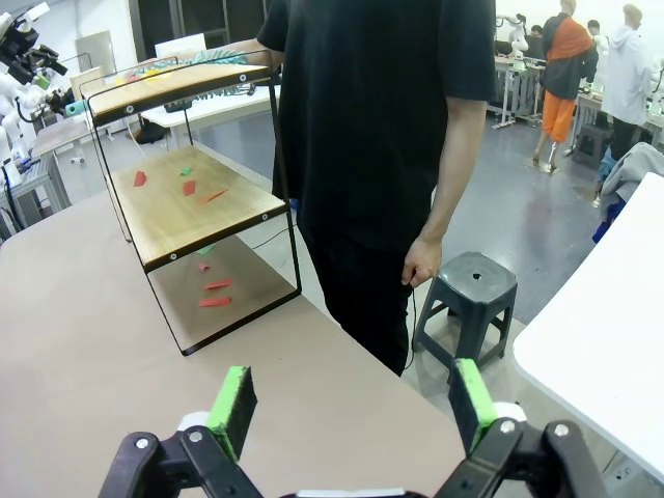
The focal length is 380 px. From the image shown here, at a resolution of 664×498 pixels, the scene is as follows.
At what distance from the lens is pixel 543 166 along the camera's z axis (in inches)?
115.85

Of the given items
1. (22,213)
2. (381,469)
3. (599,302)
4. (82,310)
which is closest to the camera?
(381,469)

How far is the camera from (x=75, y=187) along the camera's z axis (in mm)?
2970

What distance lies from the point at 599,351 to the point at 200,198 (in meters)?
0.636

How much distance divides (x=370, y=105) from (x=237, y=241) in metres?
0.378

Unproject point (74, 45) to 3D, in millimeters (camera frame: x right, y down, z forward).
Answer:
(-3822, -3154, 3908)

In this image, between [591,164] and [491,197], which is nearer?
[491,197]

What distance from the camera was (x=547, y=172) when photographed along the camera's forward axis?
2.851 m

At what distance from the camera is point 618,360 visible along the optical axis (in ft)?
1.372

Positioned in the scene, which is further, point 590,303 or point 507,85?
point 507,85

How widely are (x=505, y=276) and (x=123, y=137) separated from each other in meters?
5.306

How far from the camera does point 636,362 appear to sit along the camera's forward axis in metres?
0.408

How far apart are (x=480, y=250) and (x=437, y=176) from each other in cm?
156.4

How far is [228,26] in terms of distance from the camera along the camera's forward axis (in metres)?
5.845

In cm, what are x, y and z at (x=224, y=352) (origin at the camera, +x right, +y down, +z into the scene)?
(-15.1, 13.1, 49.7)

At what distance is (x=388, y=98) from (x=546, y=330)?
413 millimetres

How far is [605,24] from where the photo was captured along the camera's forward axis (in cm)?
291.4

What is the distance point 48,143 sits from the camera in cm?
174.9

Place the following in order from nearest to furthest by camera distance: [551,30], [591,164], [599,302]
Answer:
[599,302] < [551,30] < [591,164]

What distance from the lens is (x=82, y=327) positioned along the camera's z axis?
0.541 m

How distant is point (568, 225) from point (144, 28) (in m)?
6.441

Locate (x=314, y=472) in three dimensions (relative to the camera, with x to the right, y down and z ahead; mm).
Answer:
(-19, 229, 354)

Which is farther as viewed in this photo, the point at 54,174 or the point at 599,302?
the point at 54,174
